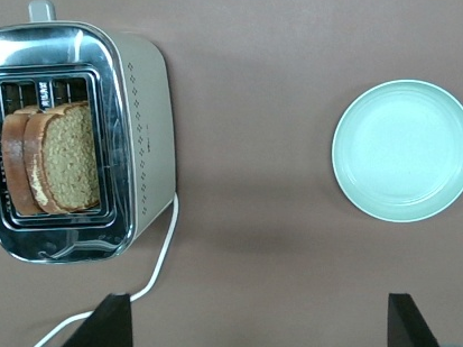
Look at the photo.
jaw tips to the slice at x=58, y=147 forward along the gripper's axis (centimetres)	25
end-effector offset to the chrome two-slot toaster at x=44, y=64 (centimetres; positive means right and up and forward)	(-23, 11, 27)
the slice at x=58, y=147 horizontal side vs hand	left
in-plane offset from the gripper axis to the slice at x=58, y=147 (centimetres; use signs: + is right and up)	(-21, 3)
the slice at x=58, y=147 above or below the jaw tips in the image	above
